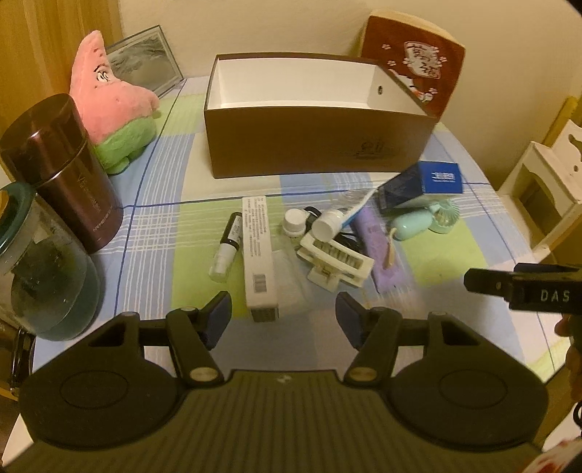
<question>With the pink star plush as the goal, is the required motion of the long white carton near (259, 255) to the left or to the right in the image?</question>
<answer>Left</answer>
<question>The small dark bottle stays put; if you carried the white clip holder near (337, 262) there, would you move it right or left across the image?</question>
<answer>Left</answer>
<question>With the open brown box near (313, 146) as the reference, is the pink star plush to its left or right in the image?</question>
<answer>Left</answer>
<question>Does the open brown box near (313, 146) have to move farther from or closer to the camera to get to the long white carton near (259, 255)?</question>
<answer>Closer</answer>
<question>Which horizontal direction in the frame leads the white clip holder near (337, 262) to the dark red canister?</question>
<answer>Left</answer>
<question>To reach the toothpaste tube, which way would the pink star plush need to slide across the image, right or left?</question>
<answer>Right</answer>
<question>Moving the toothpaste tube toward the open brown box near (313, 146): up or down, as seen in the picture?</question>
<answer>Up</answer>
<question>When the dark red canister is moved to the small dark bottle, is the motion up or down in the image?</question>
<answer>Down</answer>
